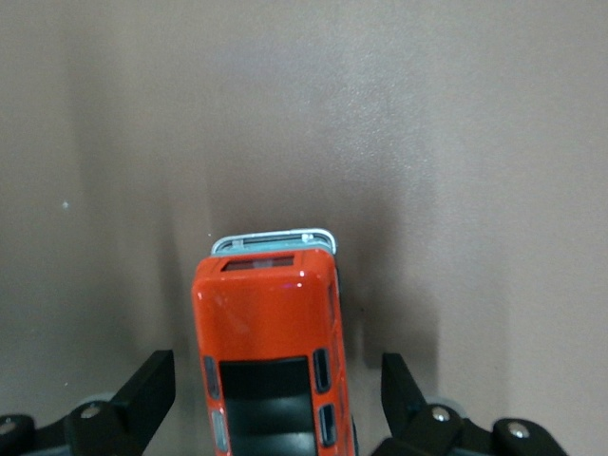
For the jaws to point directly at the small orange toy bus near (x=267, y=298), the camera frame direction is up.
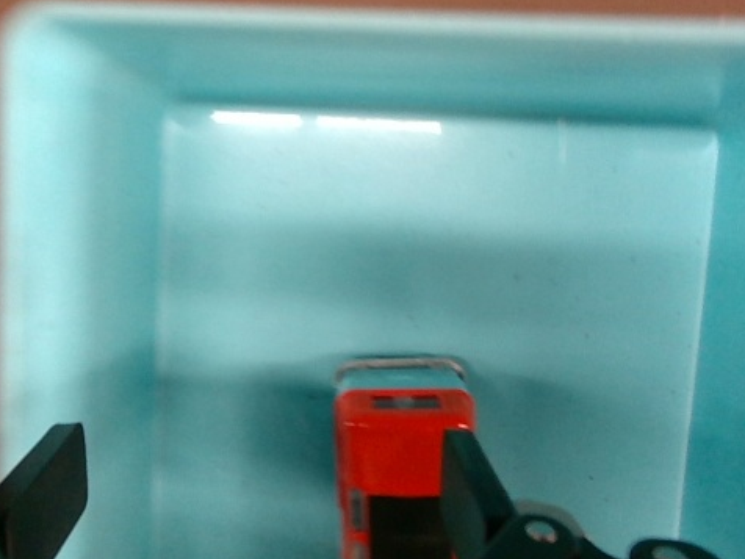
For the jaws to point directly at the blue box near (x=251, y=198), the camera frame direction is up.
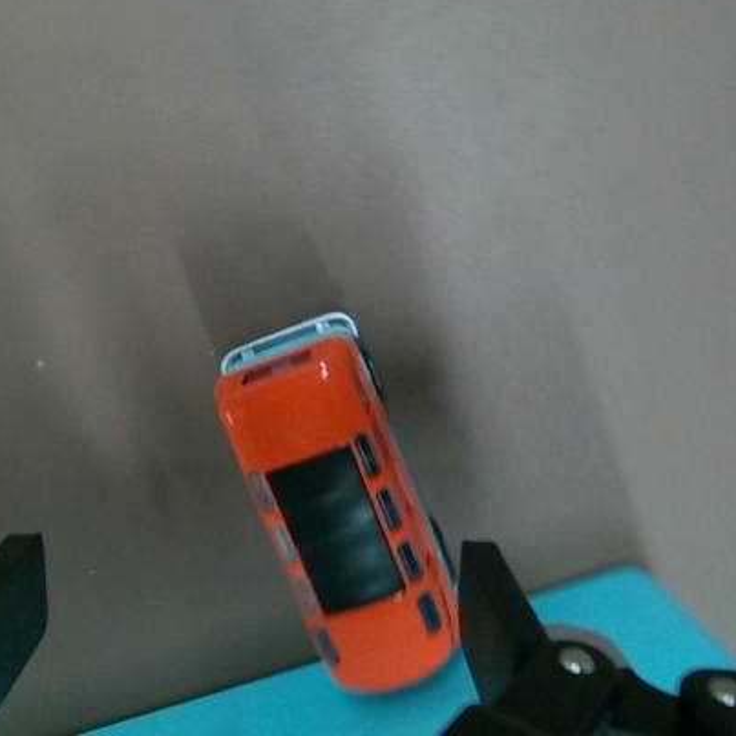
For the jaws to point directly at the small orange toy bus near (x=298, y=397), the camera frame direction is up.
